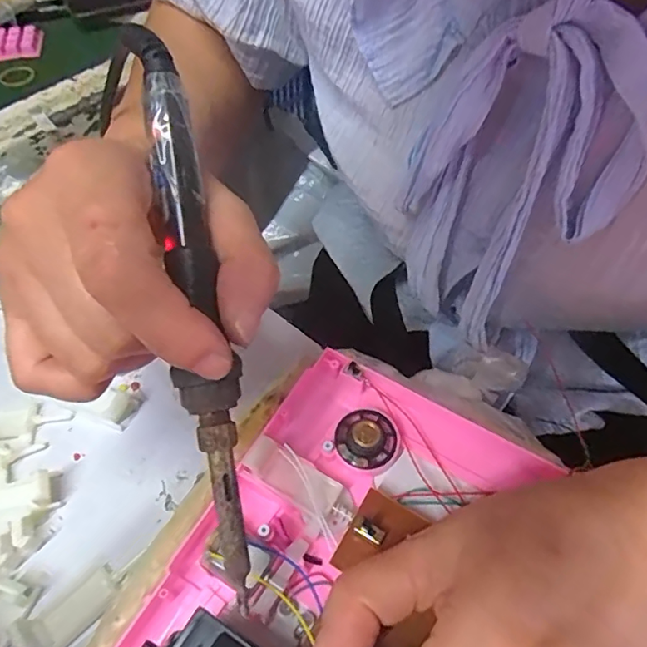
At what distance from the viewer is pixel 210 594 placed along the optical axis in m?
0.203

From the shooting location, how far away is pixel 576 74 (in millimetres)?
182

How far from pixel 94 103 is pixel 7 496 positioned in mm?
330

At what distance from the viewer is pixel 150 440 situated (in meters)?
0.274

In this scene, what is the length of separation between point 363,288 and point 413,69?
0.614 feet

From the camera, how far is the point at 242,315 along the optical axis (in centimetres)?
16.8

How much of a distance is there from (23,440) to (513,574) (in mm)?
249

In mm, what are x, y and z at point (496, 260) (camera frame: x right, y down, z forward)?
(78, -28, 230)

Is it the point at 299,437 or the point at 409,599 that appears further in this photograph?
the point at 299,437

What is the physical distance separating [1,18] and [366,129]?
0.465 metres

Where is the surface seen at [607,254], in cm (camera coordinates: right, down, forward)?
(12.3, -3.0, 22.2)

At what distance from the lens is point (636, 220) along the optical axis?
0.680ft

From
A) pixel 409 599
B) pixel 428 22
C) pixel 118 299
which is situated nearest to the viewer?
pixel 118 299

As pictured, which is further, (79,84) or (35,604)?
(79,84)

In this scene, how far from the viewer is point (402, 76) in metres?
0.237

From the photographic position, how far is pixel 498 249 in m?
0.228

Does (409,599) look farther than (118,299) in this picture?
Yes

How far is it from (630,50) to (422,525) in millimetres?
191

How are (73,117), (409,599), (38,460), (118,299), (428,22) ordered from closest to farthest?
1. (118,299)
2. (409,599)
3. (428,22)
4. (38,460)
5. (73,117)

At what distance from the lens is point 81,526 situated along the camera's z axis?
0.821 ft

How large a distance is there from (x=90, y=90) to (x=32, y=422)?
30.2 centimetres

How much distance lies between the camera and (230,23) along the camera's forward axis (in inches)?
11.44

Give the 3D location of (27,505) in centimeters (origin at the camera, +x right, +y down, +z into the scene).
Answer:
(-13.9, 8.5, 24.1)
